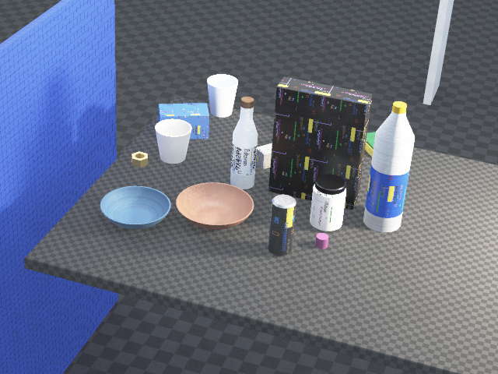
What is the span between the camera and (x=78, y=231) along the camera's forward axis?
7.565 ft

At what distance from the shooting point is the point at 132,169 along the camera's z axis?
2.544 meters

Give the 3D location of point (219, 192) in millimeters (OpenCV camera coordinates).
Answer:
(-70, 14, 2432)

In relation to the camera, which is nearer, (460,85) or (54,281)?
(54,281)

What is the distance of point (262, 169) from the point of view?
8.464ft

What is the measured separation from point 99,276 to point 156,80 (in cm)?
267.6

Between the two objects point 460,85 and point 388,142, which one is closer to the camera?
point 388,142

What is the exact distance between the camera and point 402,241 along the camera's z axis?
2.346m

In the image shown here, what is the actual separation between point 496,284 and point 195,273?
657 mm

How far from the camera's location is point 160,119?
8.677 feet

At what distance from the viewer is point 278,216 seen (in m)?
2.211

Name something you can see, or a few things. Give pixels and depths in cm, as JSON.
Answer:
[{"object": "nut", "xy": [139, 159], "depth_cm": 254.7}, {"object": "can", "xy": [282, 225], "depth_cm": 221.9}]

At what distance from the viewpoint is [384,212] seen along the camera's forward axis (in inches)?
92.22

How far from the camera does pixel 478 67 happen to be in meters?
5.082

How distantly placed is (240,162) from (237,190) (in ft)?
0.250

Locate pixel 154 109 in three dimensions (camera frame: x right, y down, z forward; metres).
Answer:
(-0.418, -0.342, 4.511)

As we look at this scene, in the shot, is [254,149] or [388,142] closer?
[388,142]

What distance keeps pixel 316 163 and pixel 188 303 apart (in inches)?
19.90
